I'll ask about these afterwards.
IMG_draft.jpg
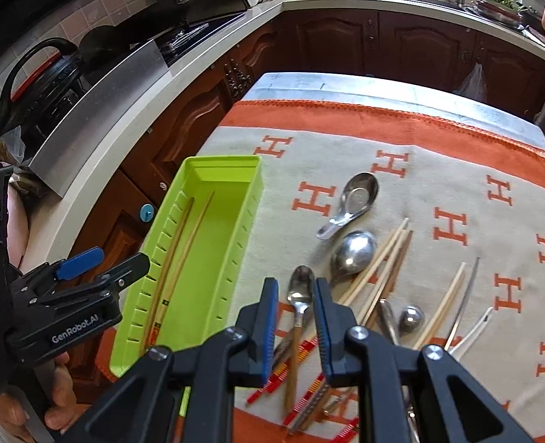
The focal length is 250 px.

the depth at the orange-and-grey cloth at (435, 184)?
271 mm.

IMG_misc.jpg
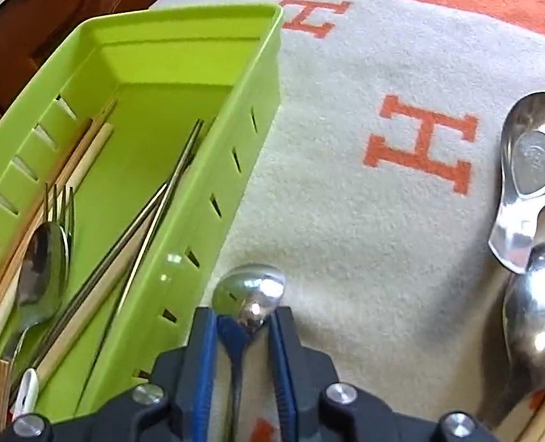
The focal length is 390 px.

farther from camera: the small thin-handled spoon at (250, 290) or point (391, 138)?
Point (391, 138).

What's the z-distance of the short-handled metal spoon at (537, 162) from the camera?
141 mm.

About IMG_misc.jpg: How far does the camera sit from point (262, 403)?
117 mm.

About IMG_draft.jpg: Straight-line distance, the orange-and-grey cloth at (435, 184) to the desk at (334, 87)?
284 mm.

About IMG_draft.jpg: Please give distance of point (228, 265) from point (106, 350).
243 mm.

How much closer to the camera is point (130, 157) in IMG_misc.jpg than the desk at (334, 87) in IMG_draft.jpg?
250 mm.

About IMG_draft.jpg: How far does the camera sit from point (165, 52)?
484 mm.

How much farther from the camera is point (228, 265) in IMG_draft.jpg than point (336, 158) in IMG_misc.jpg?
84 mm.

